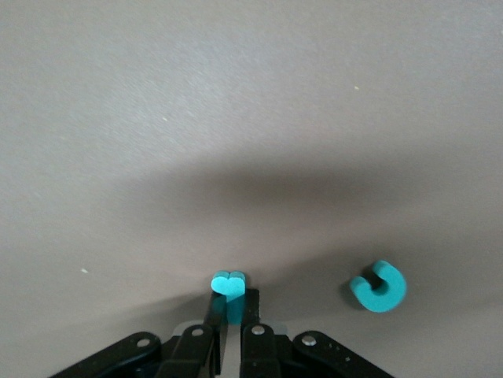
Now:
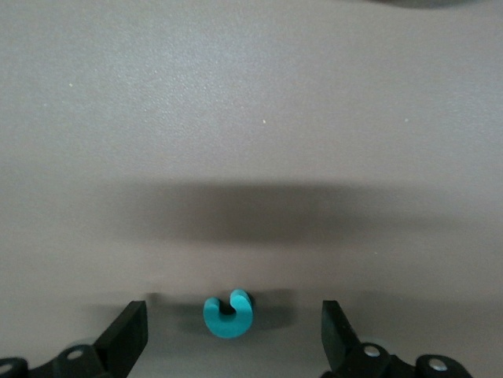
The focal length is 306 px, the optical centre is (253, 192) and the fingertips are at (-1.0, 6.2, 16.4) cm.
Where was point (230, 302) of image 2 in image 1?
[378, 275]
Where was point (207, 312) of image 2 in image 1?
[359, 291]
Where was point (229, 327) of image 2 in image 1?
[385, 299]
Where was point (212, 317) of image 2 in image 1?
[364, 294]
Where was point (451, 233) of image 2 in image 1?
out of view
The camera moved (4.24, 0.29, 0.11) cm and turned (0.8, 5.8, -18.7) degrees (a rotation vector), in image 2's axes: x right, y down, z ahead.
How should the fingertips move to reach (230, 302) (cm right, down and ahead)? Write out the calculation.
Match in image 1: (378, 275)
Lens distortion: small
Corrected for the turn = (378, 275) rotated by (-0.8, -5.8, 18.7) degrees = (312, 307)
Shift in x = 312 - 230 = 82 px
Pixels from centre = 312 - 253 = 59 px
Depth = (focal length * move right - pixels from centre * move ahead) / shift = (306 * 4.24 - 59 * 0.11) / 82 = (1297.44 - 6.49) / 82 = 1290.95 / 82 = 15.7 cm
Right of the camera = (x - centre x) * depth / focal length = (230 - 253) * 15.7 / 306 = -1.2 cm
Down from the camera = (y - centre y) * depth / focal length = (302 - 192) * 15.7 / 306 = 5.6 cm
From the fingertips = (right, down, depth) - fingertips = (-1.2, 5.6, 15.7) - (-1.0, 6.2, 16.4) = (-0.2, -0.6, -0.7) cm
Would the fingertips close on that exact spot? yes
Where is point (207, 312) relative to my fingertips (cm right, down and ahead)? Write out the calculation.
Match in image 1: (359, 291)
Lens distortion: small
Corrected for the turn = (359, 291) rotated by (-0.8, -5.8, 18.7) degrees = (290, 317)
Shift in x = 290 - 207 = 83 px
Pixels from centre = 290 - 253 = 37 px
Depth = (focal length * move right - pixels from centre * move ahead) / shift = (306 * 4.24 - 37 * 0.11) / 83 = (1297.44 - 4.07) / 83 = 1293.37 / 83 = 15.6 cm
Right of the camera = (x - centre x) * depth / focal length = (207 - 253) * 15.6 / 306 = -2.3 cm
Down from the camera = (y - centre y) * depth / focal length = (312 - 192) * 15.6 / 306 = 6.1 cm
From the fingertips = (right, down, depth) - fingertips = (-2.3, 6.1, 15.6) - (-1.0, 6.2, 16.4) = (-1.3, -0.1, -0.8) cm
Would the fingertips close on that exact spot? yes
